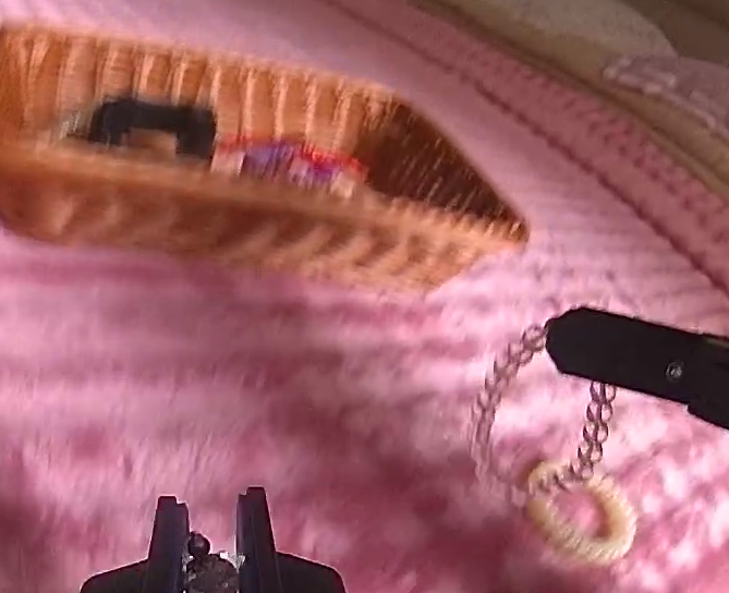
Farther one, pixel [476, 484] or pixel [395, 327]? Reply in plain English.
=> Of the pair pixel [476, 484] and pixel [395, 327], the one farther out is pixel [395, 327].
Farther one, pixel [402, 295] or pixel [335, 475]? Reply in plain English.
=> Of the pair pixel [402, 295] and pixel [335, 475], the one farther out is pixel [402, 295].
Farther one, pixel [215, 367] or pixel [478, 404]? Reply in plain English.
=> Of the pair pixel [215, 367] and pixel [478, 404], the one farther out is pixel [478, 404].
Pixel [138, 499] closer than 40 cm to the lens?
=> yes
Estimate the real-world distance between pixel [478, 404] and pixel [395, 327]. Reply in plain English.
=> Pixel [478, 404] and pixel [395, 327] sit about 6.0 cm from each other.
